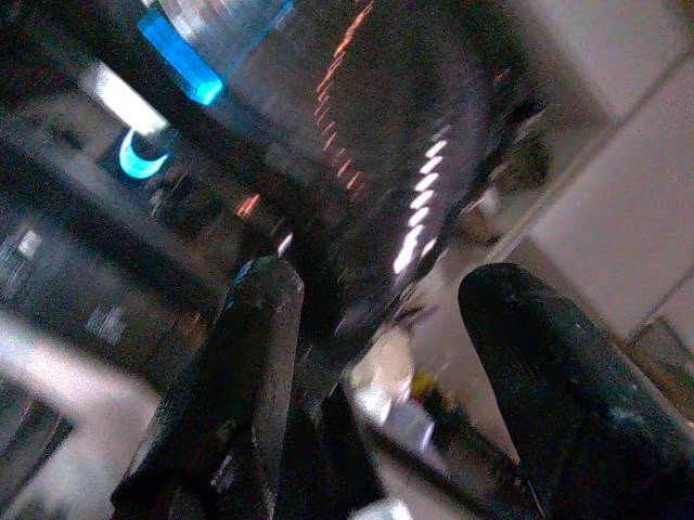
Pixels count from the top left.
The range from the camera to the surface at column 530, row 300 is 0.078 m.
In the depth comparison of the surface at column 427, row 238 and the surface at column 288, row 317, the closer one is the surface at column 288, row 317.
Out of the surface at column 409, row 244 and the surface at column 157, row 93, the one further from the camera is the surface at column 409, row 244.
